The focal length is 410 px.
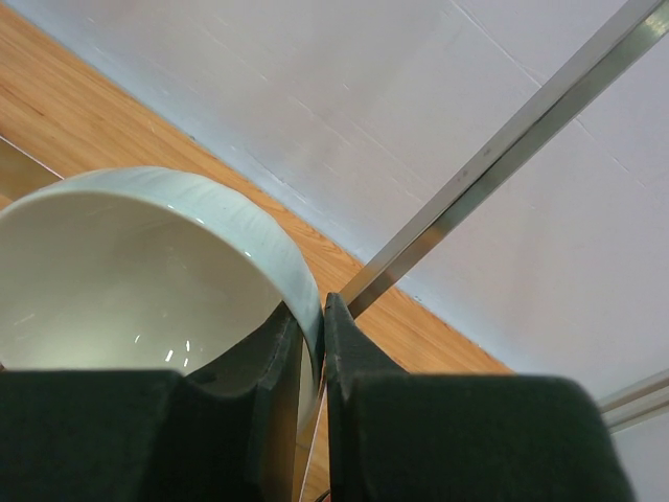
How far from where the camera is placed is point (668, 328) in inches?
18.42

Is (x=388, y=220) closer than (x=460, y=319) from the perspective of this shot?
Yes

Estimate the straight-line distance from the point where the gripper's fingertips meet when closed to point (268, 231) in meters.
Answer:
0.037

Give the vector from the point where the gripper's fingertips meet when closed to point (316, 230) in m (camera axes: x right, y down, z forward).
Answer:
(-0.010, -0.038, 0.283)

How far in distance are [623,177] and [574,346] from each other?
22.7 cm

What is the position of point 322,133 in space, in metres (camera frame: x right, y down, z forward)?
(-0.009, -0.115, 0.407)

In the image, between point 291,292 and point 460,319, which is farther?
point 460,319

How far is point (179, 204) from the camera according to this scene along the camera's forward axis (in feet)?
0.352

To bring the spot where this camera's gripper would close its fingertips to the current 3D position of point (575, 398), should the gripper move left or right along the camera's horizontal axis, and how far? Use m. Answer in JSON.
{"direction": "right", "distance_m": 0.027}

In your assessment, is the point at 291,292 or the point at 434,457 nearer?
the point at 434,457

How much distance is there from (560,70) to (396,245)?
9.1 cm

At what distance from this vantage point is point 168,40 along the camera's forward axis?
38.1cm

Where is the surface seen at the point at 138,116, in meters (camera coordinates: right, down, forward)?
(-0.177, -0.121, 0.371)

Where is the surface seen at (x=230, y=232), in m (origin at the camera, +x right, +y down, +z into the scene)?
(-0.027, -0.004, 0.111)

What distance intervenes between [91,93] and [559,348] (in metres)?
0.584

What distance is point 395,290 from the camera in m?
0.455

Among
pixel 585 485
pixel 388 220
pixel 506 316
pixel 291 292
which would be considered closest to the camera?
pixel 585 485

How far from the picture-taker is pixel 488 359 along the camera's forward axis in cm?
48.6

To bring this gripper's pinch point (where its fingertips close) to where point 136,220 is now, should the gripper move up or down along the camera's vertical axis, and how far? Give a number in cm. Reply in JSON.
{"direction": "up", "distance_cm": 2.9}

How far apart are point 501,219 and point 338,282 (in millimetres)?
186

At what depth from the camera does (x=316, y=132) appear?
1.335 feet

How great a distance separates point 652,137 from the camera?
35.9 centimetres

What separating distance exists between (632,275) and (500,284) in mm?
136

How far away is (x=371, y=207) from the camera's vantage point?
1.455ft

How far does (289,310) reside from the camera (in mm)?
117

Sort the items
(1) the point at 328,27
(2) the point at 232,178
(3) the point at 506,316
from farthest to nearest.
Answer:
1. (3) the point at 506,316
2. (2) the point at 232,178
3. (1) the point at 328,27

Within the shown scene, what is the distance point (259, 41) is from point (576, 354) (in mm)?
514
